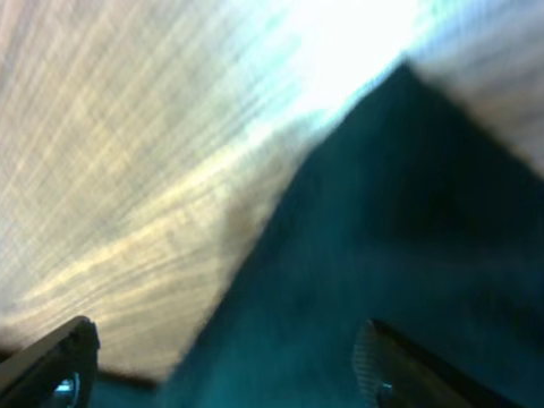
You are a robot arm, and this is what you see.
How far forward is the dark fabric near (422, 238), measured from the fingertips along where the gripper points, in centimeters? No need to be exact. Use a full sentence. Only counting the approach direction, the dark fabric near (422, 238) is forward of the fingertip plane by 3 cm.
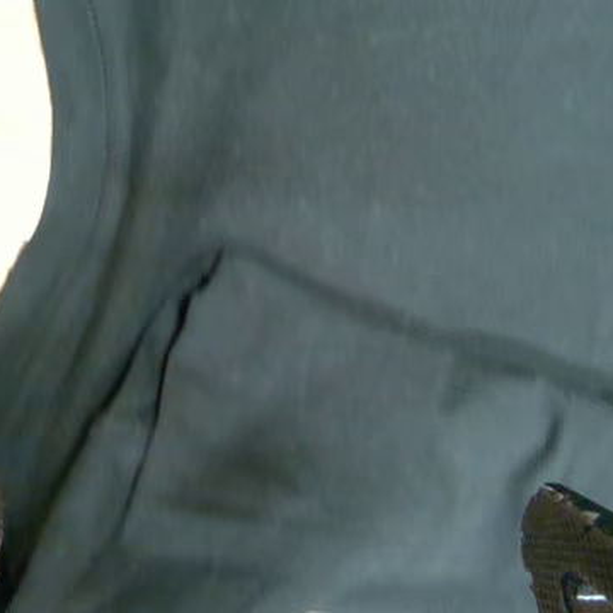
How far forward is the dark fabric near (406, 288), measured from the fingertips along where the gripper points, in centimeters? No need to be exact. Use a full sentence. Only counting the approach direction, the dark fabric near (406, 288) is forward of the fingertip plane by 13 cm.
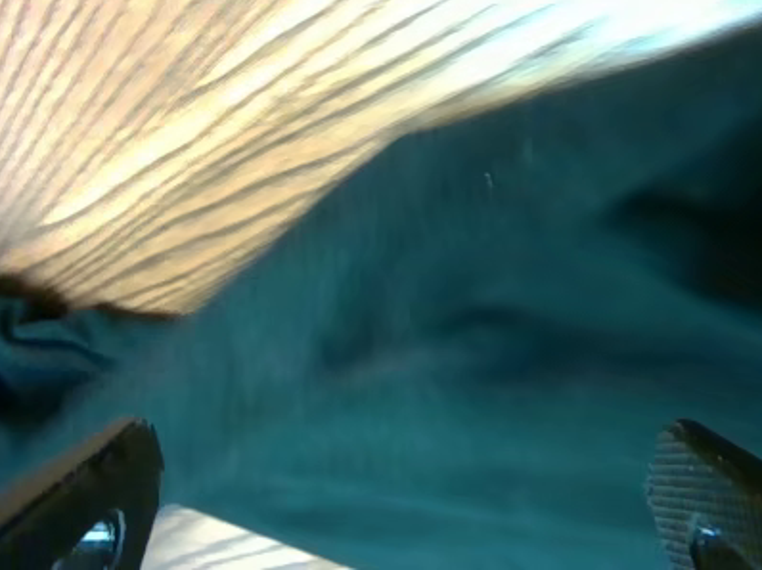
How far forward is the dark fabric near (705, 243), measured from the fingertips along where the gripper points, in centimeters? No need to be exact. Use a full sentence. Only counting the approach direction, the dark fabric near (705, 243) is forward of the fingertip plane by 5 cm.
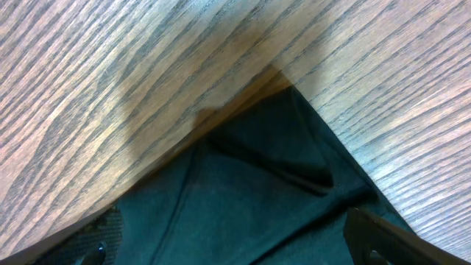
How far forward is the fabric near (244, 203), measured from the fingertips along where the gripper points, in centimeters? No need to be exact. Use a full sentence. Only counting the approach direction, the fabric near (244, 203) is forward of the fingertip plane by 5 cm.
